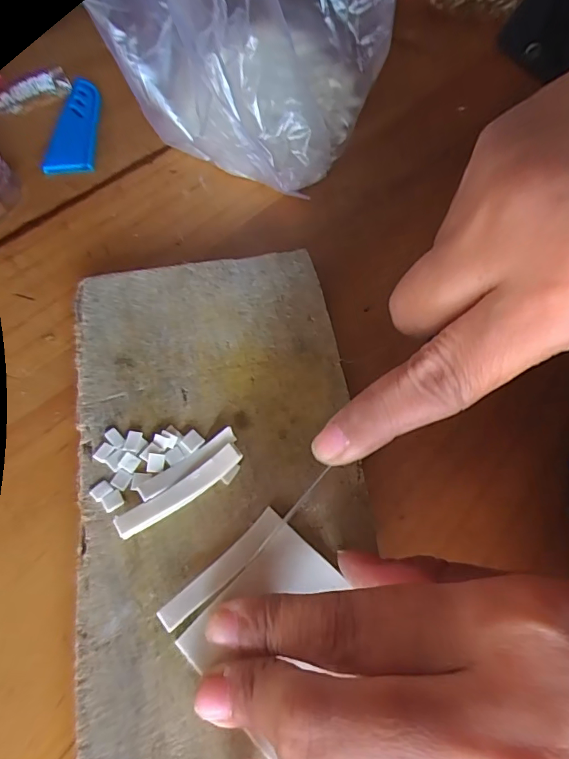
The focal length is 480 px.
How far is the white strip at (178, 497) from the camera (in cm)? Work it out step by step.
Opposite edges: (117, 533), (240, 452)
True span parallel to the image plane ≈ 5.1 cm
Span in the image = √((240 - 117)² + (533 - 452)²) = 147 px
Depth = focal length · true span / span in the image = 480 · 5.1 / 147 = 16.7 cm
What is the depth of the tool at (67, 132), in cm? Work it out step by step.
Opposite edges: (78, 77), (67, 174)
True span parallel to the image plane ≈ 5.9 cm
Span in the image = √((78 - 67)² + (174 - 77)²) = 98 px
Depth = focal length · true span / span in the image = 480 · 5.9 / 98 = 28.9 cm
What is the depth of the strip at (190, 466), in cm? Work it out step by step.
Opposite edges: (140, 495), (233, 434)
True span parallel to the image plane ≈ 4.0 cm
Span in the image = √((233 - 140)² + (495 - 434)²) = 111 px
Depth = focal length · true span / span in the image = 480 · 4.0 / 111 = 17.3 cm
